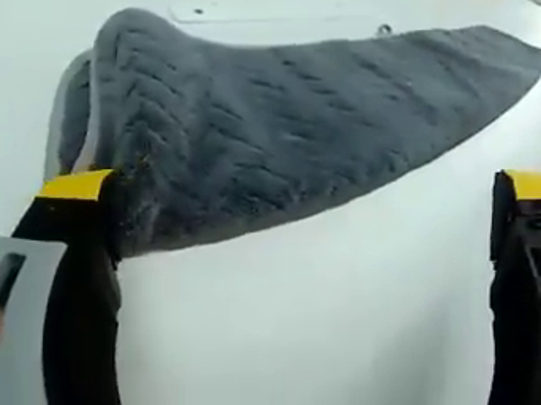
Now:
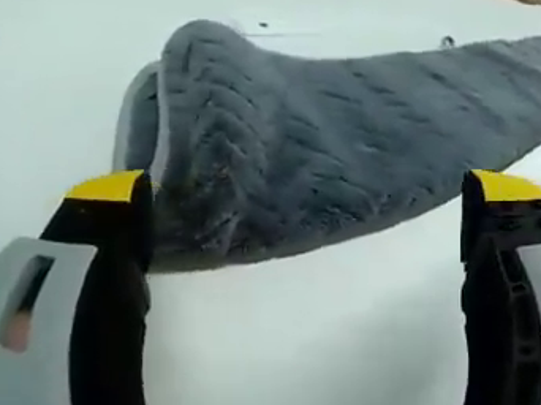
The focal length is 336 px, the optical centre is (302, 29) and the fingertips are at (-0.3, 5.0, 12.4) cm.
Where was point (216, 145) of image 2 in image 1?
[138, 134]
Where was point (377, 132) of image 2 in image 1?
[302, 120]
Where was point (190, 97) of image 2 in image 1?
[117, 86]
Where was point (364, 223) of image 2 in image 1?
[284, 211]
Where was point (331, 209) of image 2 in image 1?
[249, 197]
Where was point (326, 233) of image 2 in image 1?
[247, 220]
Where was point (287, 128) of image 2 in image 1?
[209, 117]
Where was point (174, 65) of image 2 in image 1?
[105, 54]
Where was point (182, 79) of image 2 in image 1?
[111, 68]
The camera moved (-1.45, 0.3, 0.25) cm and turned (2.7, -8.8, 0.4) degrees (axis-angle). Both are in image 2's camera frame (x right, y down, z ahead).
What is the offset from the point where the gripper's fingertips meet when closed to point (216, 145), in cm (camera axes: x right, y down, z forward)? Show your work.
Match in image 1: (138, 134)
Lens distortion: too large to triangulate
Depth ≈ 14.5 cm
Right of the camera ≈ -4.0 cm
Down from the camera ≈ 5.4 cm
From the fingertips = (right, down, depth) - fingertips = (-4.0, 5.4, 14.5) - (-0.3, 5.0, 12.4) = (-3.7, 0.4, 2.1) cm
Would the fingertips close on that exact spot? no
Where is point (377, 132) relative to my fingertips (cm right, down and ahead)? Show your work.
Match in image 1: (302, 120)
Lens distortion: too large to triangulate
Depth ≈ 20.8 cm
Right of the camera ≈ 4.9 cm
Down from the camera ≈ 6.7 cm
From the fingertips = (right, down, depth) - fingertips = (4.9, 6.7, 20.8) - (-0.3, 5.0, 12.4) = (5.2, 1.7, 8.4) cm
Would the fingertips close on that exact spot? no
